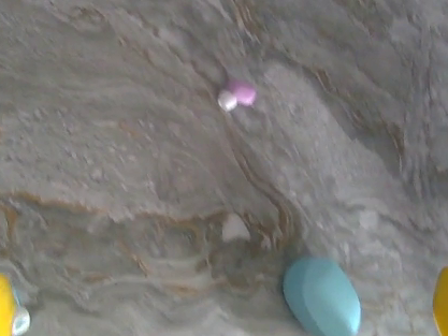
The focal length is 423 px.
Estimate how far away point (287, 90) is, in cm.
32.6
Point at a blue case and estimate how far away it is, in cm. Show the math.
Location: (322, 298)
Edges: (297, 318), (350, 280)
Span in the image = √((350 - 297)² + (318 - 280)²) = 65 px
Real span ≈ 4.4 cm
Depth = focal length · real span / span in the image = 423 · 4.4 / 65 = 28.6 cm
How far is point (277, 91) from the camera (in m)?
0.32
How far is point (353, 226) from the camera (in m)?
0.33
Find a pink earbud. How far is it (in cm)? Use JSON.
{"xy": [239, 92], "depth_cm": 28.6}
